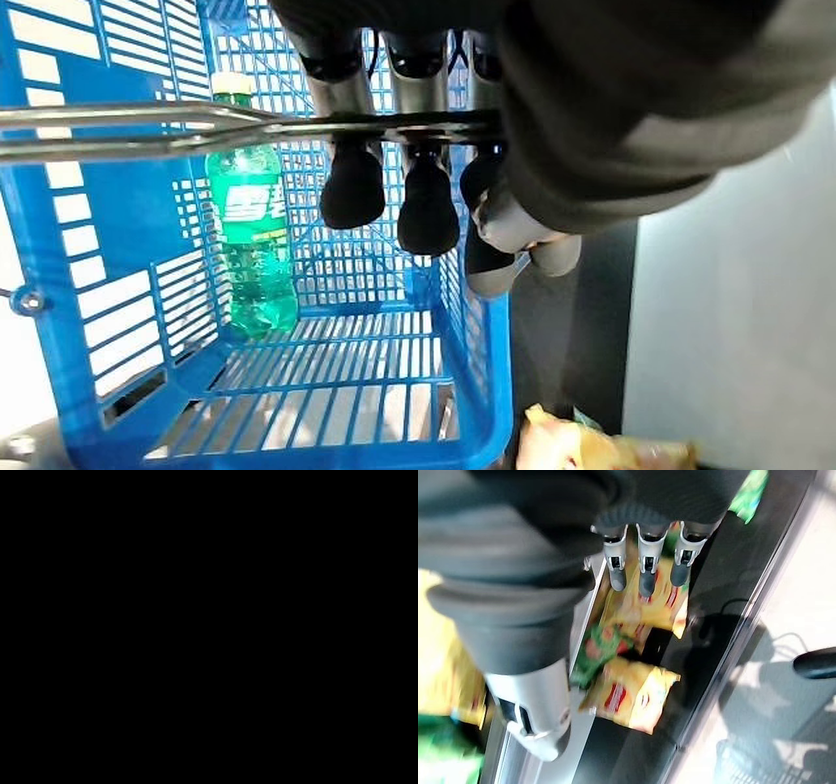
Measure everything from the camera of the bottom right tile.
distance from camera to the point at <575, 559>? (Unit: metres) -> Maybe 0.052 m.
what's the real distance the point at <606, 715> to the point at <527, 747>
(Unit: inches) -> approx 18.8 in
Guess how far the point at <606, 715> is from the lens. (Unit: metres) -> Around 0.529 m.
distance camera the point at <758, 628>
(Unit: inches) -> 24.2 in.
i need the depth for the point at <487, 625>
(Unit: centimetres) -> Roughly 5.3 cm.
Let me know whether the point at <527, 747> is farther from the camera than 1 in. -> yes
